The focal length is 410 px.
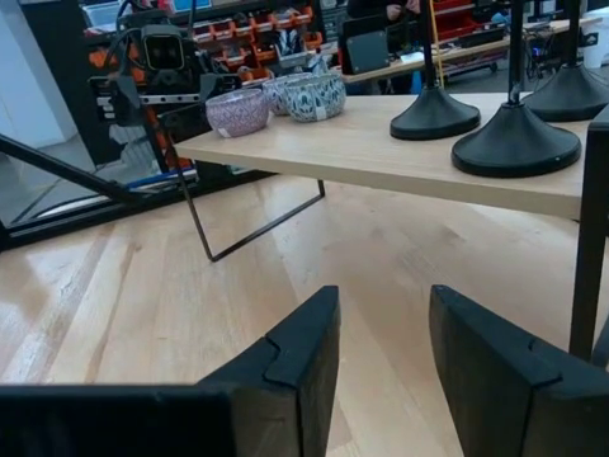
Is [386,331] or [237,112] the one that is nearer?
[386,331]

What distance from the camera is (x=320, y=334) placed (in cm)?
7.5

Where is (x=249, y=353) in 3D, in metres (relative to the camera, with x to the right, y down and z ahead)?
(-0.009, 0.021, 0.069)

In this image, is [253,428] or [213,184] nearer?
[253,428]

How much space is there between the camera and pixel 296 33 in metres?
2.290

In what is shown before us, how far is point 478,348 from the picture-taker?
7.1 centimetres

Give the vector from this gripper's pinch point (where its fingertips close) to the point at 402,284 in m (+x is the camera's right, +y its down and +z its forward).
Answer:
(0.074, 0.035, 0.280)

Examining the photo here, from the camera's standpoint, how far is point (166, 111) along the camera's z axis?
1.809 feet

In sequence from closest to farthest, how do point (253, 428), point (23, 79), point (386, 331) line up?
point (253, 428), point (386, 331), point (23, 79)

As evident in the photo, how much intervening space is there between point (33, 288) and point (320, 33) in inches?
87.24

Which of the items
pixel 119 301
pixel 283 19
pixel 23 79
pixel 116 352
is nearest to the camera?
pixel 116 352

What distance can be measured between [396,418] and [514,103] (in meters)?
0.208

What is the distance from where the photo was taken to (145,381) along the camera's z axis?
355 millimetres

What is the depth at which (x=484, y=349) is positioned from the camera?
0.069 meters

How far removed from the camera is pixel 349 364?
0.315m

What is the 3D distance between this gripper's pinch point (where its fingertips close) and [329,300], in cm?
2.1

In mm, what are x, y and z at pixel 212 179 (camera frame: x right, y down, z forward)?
(-165, -89, 765)

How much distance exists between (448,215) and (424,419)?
11.26 inches

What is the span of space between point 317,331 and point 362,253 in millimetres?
385

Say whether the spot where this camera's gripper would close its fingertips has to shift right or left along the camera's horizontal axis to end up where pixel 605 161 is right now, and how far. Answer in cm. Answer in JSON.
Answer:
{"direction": "right", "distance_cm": 10.2}

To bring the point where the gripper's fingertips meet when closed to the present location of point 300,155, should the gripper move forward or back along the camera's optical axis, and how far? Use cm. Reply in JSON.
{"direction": "forward", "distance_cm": 21.3}

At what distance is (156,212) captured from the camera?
73.1 centimetres

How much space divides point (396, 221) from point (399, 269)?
10.7 cm

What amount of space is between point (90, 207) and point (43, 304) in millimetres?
283

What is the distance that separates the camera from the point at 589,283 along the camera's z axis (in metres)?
0.184

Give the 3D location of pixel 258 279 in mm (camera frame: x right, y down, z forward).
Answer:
(-50, 57, 458)

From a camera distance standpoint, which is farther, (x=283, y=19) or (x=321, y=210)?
(x=283, y=19)
